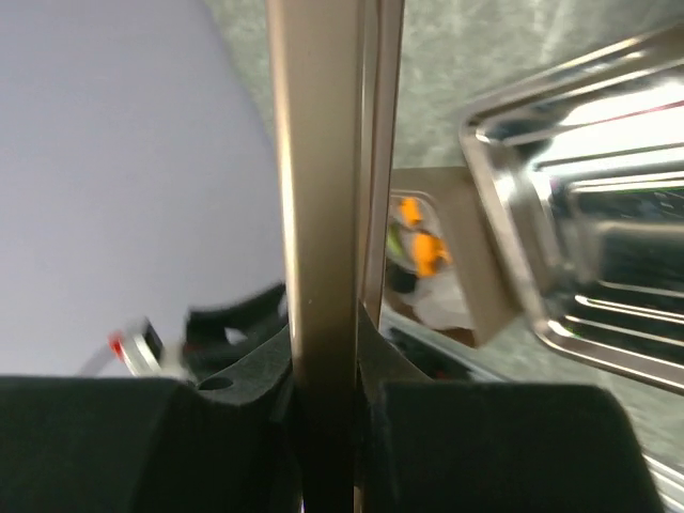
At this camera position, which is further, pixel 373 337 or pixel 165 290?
pixel 165 290

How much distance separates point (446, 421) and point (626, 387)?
0.427 m

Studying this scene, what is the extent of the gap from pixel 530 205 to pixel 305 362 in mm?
321

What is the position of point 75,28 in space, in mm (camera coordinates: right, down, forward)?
(-427, -351, 646)

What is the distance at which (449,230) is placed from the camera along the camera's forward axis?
0.379 meters

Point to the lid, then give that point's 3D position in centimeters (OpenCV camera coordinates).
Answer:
[315,214], at (-0.6, -0.7, 6.9)

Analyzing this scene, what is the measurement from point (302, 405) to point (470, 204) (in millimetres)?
343

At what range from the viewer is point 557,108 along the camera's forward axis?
28.7 cm

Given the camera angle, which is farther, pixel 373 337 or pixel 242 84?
pixel 242 84

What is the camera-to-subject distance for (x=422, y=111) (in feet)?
1.324

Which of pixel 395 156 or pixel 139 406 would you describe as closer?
pixel 139 406

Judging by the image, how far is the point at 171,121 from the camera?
727mm

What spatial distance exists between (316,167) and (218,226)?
0.767 m

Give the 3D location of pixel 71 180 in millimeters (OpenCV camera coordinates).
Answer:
(-453, -121, 674)

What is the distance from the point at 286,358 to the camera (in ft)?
0.295

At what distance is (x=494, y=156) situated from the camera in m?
0.356

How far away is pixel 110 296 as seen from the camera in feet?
2.386

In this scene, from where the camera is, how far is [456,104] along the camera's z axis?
36.2 centimetres
